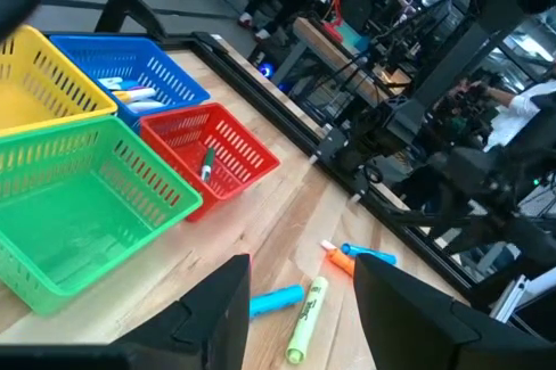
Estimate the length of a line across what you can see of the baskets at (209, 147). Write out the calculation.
Physical size ≈ 11.7 cm
Opposite edges: (187, 108), (236, 194)
Size in pixels = √((236 − 187)² + (194 − 108)²) = 99 px
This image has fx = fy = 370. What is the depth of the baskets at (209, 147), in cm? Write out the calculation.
Depth = focal length × physical size / size in pixels = 370 × 11.7 / 99 = 43.7 cm
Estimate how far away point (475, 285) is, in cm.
70.8
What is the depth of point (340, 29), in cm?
216.0
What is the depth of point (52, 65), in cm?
33.5
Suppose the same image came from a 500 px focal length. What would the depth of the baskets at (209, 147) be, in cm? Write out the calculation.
Depth = focal length × physical size / size in pixels = 500 × 11.7 / 99 = 59.1 cm
